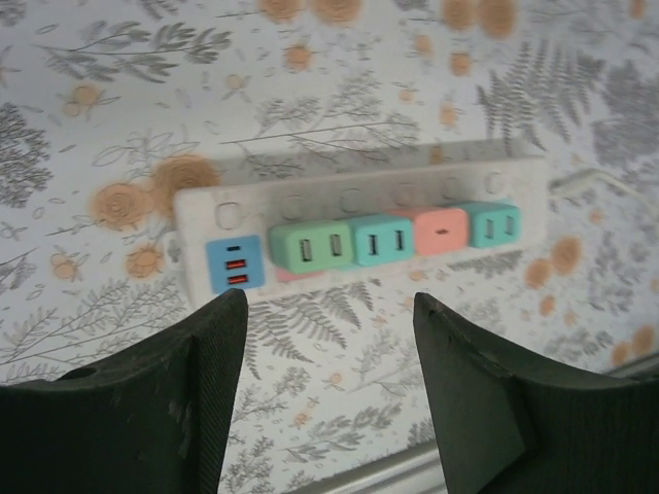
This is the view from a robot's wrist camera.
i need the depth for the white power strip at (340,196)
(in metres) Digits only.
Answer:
0.276
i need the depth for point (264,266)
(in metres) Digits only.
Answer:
0.264
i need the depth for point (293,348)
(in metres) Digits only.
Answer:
0.313
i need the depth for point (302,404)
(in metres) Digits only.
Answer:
0.323
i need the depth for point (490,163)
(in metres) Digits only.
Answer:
0.317
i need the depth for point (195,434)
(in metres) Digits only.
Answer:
0.094
